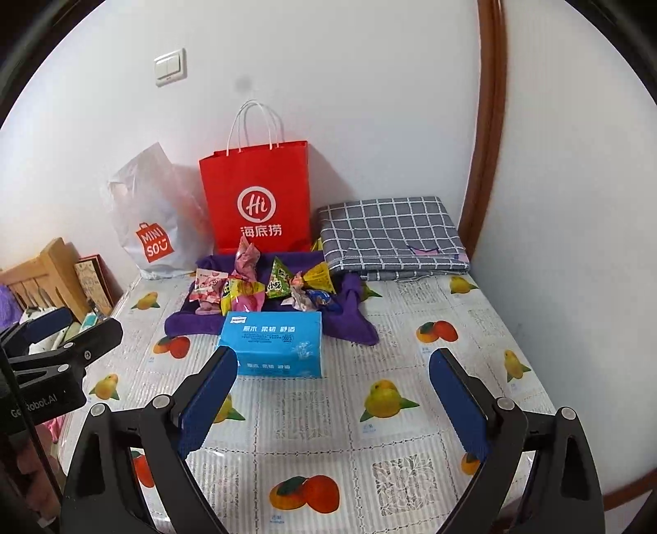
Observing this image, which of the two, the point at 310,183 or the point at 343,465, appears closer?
the point at 343,465

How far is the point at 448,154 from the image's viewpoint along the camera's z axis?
22.54 inches

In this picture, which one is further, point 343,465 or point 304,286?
point 304,286

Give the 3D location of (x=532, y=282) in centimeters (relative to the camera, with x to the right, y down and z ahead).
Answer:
(47.6, 0.7, 47.1)

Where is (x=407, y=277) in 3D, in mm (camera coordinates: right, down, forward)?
(163, -6, 542)

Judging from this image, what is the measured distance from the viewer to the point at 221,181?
1.513 feet

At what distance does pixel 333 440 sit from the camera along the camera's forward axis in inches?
10.93

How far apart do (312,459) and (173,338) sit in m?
0.333

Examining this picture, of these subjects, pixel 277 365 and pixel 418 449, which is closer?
pixel 418 449

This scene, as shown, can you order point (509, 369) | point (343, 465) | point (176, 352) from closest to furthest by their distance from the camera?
point (343, 465) < point (509, 369) < point (176, 352)

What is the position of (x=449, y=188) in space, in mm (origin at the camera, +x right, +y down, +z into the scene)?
(331, -260, 637)

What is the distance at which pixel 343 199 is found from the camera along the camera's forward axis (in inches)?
25.17

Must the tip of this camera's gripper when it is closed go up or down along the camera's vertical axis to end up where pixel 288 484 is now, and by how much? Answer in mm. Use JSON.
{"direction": "down", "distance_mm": 210}

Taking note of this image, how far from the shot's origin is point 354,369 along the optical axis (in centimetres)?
37.1

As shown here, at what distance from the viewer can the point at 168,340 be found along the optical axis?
1.305ft

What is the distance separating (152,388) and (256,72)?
0.661 metres

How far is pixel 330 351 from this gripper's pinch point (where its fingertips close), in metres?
0.283

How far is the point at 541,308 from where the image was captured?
44.2 centimetres

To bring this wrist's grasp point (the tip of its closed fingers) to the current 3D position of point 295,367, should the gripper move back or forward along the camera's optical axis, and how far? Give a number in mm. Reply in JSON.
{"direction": "forward", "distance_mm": 213}

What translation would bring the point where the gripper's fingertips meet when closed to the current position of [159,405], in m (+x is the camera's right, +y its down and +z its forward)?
(-0.059, 0.005, -0.068)

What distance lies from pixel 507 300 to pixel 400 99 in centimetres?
58.4

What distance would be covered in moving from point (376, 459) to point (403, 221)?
53.3 centimetres

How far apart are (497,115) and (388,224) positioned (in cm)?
43.5

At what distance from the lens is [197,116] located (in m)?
0.443

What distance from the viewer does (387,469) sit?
0.801 ft

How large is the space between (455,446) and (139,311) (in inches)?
25.67

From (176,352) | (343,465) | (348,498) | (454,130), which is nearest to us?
(348,498)
